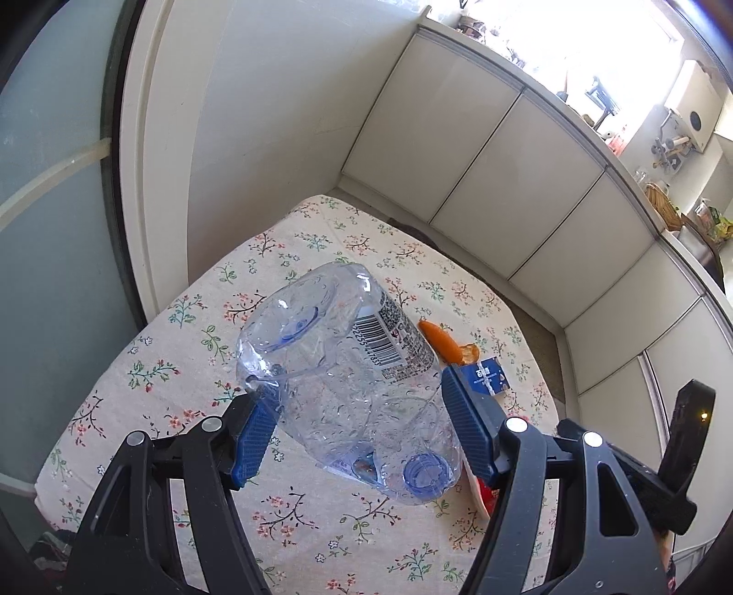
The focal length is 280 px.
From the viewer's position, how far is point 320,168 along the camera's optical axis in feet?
2.642

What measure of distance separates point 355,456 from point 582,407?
3.467ft

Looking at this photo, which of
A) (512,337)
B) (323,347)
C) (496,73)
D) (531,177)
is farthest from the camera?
(531,177)

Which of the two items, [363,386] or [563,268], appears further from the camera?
[563,268]

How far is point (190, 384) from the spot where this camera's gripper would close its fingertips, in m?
0.184

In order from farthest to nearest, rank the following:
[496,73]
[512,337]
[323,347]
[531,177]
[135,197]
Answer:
[531,177] → [496,73] → [512,337] → [135,197] → [323,347]

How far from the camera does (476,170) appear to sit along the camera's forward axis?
0.840m

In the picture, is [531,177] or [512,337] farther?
[531,177]

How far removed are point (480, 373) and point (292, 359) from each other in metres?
0.332

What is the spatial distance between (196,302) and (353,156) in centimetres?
88.7

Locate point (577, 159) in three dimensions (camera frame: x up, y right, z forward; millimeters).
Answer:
(473, 713, 666)

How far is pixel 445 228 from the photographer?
1.020 m

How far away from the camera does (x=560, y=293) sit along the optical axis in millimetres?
988

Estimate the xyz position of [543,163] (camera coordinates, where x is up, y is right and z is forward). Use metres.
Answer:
(0.455, 0.594, 0.730)

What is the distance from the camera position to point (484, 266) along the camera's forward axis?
1.072 m

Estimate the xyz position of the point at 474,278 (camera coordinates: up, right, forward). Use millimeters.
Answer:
(41, 214, 532)

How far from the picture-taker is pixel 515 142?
72.9 cm

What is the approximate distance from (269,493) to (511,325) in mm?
501

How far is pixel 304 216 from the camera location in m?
0.430

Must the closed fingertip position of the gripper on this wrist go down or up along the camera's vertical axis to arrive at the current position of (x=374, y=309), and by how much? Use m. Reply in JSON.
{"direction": "up", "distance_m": 0.031}

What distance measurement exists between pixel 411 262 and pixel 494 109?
67.9 cm

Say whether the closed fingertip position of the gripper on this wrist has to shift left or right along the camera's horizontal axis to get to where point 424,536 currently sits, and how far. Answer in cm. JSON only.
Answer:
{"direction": "right", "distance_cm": 5.9}

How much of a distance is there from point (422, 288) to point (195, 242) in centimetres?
40.7

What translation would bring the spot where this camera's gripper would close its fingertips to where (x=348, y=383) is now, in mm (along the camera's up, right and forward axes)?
(3, -6, -26)

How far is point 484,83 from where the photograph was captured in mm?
642

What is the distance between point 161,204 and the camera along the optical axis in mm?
184

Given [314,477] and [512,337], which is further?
[512,337]
